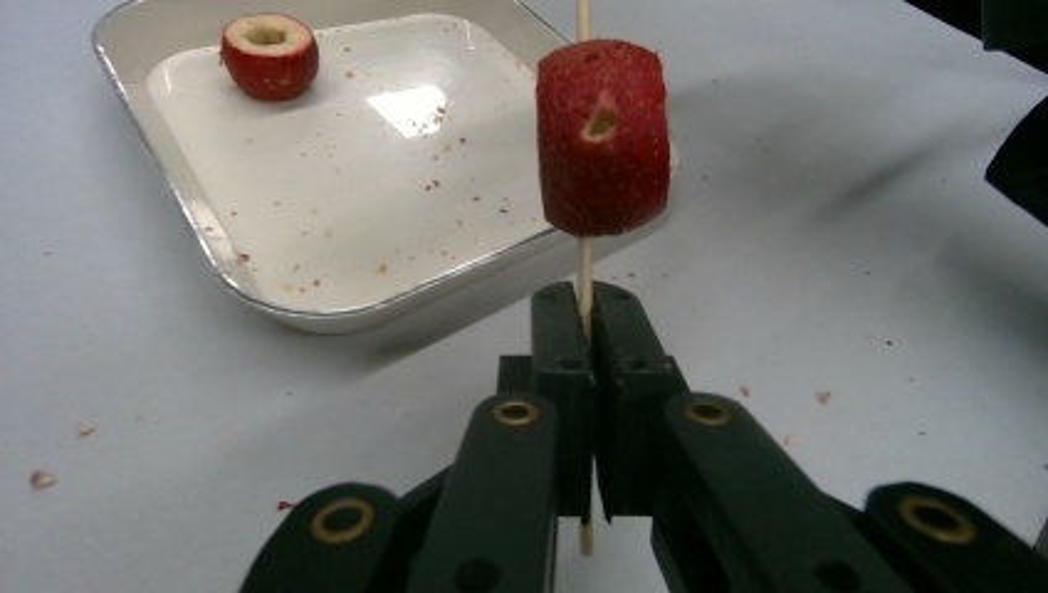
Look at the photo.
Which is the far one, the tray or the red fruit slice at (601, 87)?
Looking at the tray and the red fruit slice at (601, 87), the one further back is the tray.

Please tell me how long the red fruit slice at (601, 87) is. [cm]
Measured along its longest side, the red fruit slice at (601, 87) is about 2.8 centimetres.

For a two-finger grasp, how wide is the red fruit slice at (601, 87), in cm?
To fit around the red fruit slice at (601, 87), the fingers should spread 1.9 centimetres.

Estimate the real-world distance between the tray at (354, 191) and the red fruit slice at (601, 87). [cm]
The distance separating the tray at (354, 191) and the red fruit slice at (601, 87) is roughly 10.9 centimetres.

